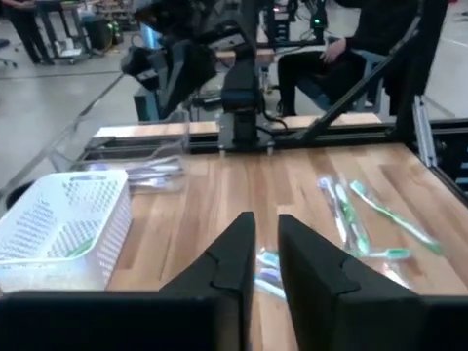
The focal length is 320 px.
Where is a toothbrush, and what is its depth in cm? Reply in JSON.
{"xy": [422, 237], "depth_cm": 46.3}
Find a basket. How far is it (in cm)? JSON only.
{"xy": [49, 249], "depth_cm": 48.7}
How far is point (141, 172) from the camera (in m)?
0.631
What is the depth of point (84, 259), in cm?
36.7
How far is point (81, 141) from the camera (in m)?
2.668
